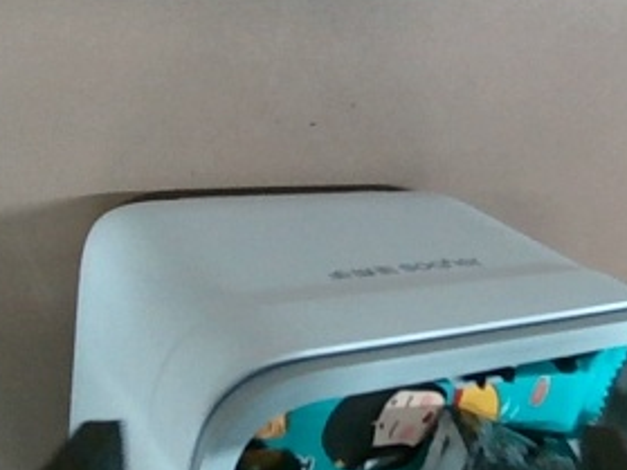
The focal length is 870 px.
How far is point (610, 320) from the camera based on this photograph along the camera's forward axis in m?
0.218

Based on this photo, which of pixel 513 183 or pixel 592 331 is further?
pixel 513 183

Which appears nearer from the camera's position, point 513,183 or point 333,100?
point 333,100

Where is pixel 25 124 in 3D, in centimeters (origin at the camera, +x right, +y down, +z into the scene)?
(-8.2, -3.2, 25.7)

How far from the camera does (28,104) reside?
0.255 m

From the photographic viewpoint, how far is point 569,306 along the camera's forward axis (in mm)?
218

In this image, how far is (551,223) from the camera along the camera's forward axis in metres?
0.367

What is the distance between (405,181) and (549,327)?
12.4cm

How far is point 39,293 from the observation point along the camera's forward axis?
0.279m

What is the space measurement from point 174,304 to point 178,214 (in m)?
0.057

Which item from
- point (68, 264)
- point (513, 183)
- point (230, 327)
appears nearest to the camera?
point (230, 327)

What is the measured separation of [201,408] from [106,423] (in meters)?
0.029

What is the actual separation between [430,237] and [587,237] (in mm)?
146

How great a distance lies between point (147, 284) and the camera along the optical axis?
22.7 cm

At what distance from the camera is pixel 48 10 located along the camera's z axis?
0.811 ft

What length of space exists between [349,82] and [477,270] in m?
0.093

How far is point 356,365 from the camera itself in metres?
0.184

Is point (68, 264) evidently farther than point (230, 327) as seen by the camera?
Yes

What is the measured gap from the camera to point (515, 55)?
12.81 inches

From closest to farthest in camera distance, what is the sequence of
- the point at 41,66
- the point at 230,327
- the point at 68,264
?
the point at 230,327 → the point at 41,66 → the point at 68,264

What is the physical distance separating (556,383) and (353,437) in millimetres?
56

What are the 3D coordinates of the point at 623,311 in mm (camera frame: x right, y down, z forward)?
(82, 20, 226)

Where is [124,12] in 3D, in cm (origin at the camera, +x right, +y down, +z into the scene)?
(-5.5, -6.5, 25.6)
